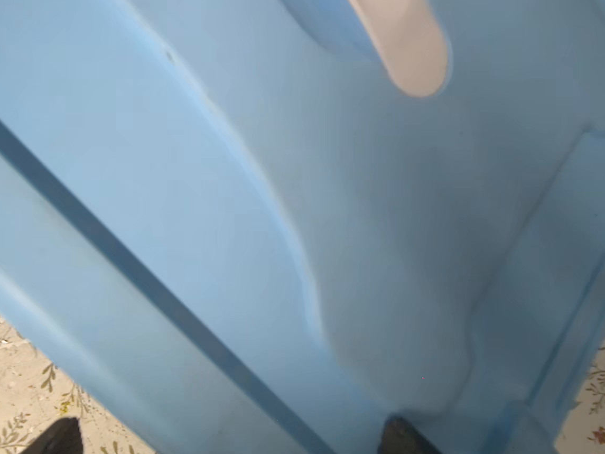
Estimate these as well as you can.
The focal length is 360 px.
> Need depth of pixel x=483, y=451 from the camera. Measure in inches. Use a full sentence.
In camera coordinates, pixel x=483, y=451 has a depth of 4.4 in.
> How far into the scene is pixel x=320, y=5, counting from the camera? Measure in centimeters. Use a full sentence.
Relative to the camera, pixel x=320, y=5 sits at a depth of 9.9 cm.
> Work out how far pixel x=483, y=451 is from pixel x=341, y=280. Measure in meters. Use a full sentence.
distance from pixel x=483, y=451 to pixel x=341, y=280 is roughly 0.065 m
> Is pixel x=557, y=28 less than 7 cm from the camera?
nope
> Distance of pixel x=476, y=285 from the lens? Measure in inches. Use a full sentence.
Pixel x=476, y=285 appears at a camera distance of 4.8 in.
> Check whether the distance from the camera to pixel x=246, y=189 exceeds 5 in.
nope
